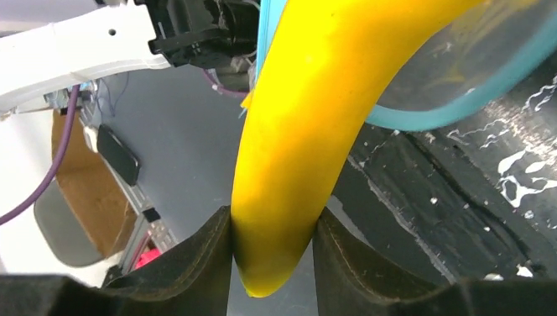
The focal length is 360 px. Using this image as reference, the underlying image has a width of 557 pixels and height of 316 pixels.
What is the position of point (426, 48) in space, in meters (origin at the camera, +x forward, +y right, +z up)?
(0.330, 0.134, 0.099)

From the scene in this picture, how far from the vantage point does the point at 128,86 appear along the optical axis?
0.704 meters

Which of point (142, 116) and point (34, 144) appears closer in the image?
point (142, 116)

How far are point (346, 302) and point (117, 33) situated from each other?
0.337 metres

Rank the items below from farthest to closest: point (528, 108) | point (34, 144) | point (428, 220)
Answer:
point (34, 144)
point (428, 220)
point (528, 108)

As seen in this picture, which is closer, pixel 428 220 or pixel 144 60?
pixel 144 60

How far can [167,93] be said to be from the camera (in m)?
0.620

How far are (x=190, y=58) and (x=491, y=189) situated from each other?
309mm

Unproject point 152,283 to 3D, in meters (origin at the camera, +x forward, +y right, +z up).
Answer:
(0.069, -0.024, -0.024)

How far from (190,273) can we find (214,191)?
529 mm

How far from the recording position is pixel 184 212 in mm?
681

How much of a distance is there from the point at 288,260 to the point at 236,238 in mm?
21

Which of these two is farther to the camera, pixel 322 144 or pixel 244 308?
pixel 244 308

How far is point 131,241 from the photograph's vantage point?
80.8cm

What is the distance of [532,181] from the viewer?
301mm

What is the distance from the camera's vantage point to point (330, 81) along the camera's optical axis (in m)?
0.091

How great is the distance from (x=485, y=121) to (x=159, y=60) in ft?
0.989

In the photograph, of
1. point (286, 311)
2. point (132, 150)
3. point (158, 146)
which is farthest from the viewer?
point (132, 150)

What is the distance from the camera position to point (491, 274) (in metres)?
0.343

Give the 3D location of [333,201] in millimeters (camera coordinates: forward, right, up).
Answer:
(441, 66, -52)

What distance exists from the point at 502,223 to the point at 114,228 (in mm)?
1122

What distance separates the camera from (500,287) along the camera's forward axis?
0.032 metres

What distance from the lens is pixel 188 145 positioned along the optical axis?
0.615 metres
